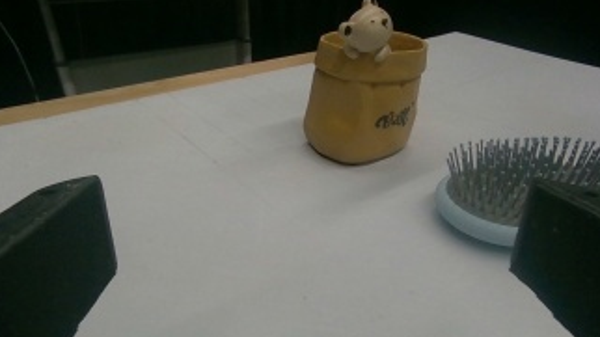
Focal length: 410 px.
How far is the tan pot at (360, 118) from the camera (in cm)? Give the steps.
True size ≈ 7.2 cm
Edge pixels: (352, 162), (372, 54)
Size in the image = √((372 − 352)² + (162 − 54)²) = 110 px
Distance = focal length × true size ÷ size in the image = 410 × 7.2 ÷ 110 = 26.8 cm
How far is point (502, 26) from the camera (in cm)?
127.0
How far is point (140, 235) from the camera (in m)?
0.223
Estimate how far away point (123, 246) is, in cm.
21.5
